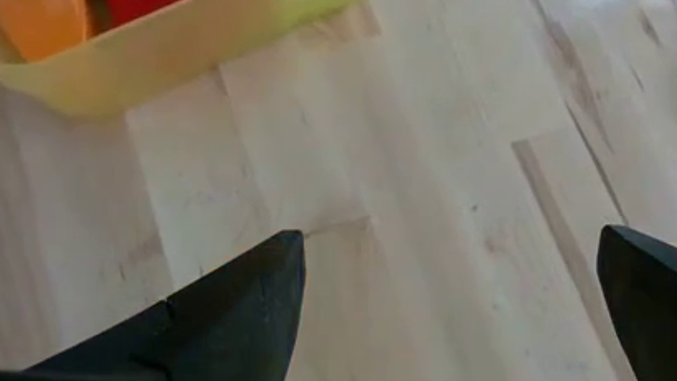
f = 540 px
[request] Does the yellow tray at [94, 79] sit on the left-hand side of the gripper in this picture? Return a boolean.
[reply] True
[request] Robot, how far forward along the gripper's axis is the yellow tray from your fingertips? Reply in plain English.
[reply] The yellow tray: 11.5 centimeters.
